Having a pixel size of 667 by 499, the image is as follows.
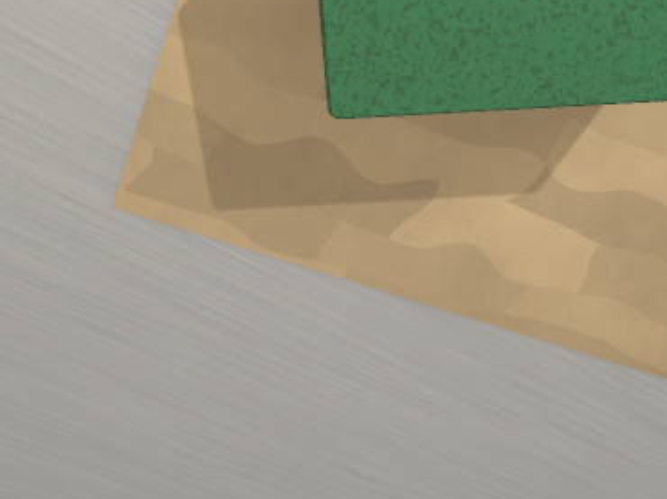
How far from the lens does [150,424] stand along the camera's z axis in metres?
0.346

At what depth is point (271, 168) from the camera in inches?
10.90

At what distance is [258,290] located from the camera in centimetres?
30.7

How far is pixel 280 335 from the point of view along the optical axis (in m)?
0.319

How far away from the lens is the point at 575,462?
1.179ft

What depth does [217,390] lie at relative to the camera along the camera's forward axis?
0.336m
